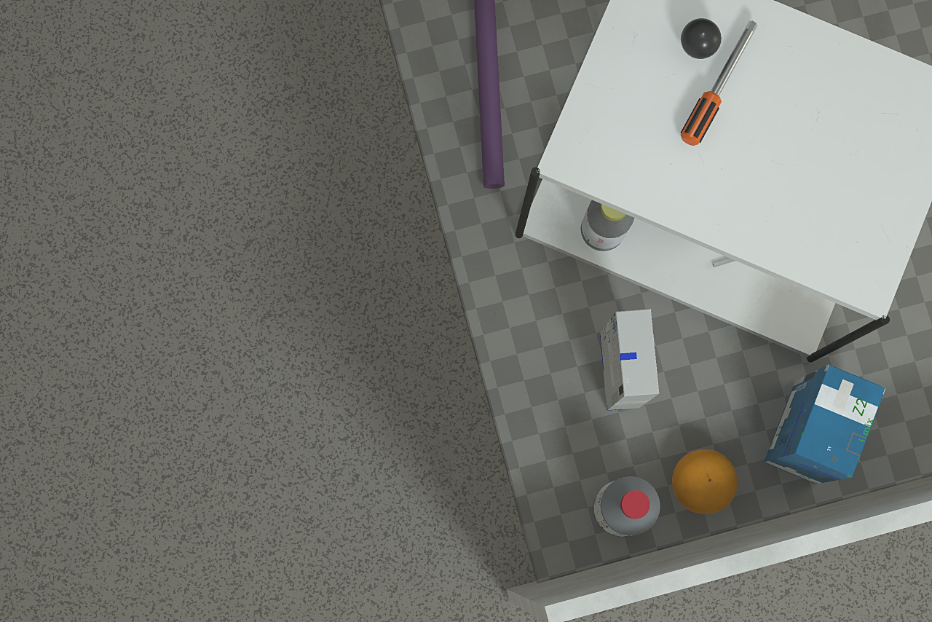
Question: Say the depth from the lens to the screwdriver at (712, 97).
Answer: Roughly 5.3ft

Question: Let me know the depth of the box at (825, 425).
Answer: Roughly 5.7ft

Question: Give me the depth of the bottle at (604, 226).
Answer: Roughly 5.9ft

